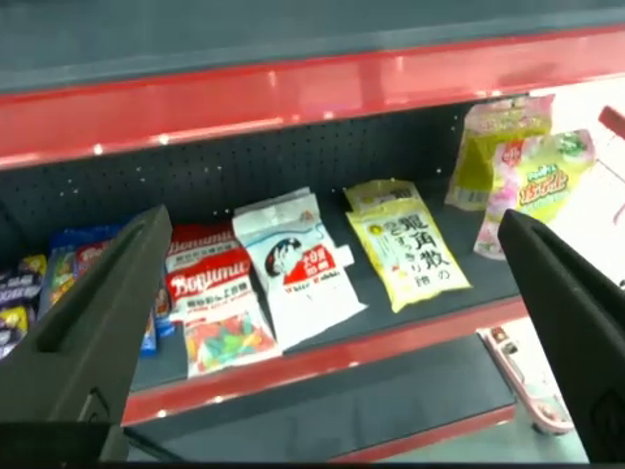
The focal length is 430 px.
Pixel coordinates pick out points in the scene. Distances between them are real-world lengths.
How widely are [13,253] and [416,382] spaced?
0.82 meters

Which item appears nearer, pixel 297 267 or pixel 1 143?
pixel 1 143

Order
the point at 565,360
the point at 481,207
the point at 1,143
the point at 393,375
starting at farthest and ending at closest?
the point at 393,375
the point at 481,207
the point at 1,143
the point at 565,360

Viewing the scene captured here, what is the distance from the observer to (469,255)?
70.1cm

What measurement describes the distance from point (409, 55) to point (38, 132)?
0.776 ft

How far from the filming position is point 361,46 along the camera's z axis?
0.923 feet

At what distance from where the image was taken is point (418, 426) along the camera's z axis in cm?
90.1

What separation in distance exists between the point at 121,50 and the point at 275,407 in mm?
806

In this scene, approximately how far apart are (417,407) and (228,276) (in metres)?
0.57

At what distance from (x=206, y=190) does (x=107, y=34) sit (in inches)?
16.08

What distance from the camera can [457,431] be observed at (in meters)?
0.94

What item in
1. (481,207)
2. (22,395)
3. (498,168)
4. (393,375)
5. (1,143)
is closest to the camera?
(22,395)

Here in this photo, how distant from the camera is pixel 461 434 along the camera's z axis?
95.3 cm

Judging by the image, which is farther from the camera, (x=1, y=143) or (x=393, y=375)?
(x=393, y=375)

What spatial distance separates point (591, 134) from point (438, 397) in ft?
1.97

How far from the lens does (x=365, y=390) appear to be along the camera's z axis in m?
0.95

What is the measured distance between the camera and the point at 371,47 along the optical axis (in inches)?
11.13

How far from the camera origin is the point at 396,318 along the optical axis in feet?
2.02

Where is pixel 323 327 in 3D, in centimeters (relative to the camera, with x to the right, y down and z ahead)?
(1.5, 13.0, 59.3)

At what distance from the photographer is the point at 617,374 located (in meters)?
0.08

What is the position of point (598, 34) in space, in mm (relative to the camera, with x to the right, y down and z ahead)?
(209, -147, 319)

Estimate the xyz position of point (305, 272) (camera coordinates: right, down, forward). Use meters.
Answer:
(-0.011, 0.056, 0.617)

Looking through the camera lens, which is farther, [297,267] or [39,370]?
[297,267]
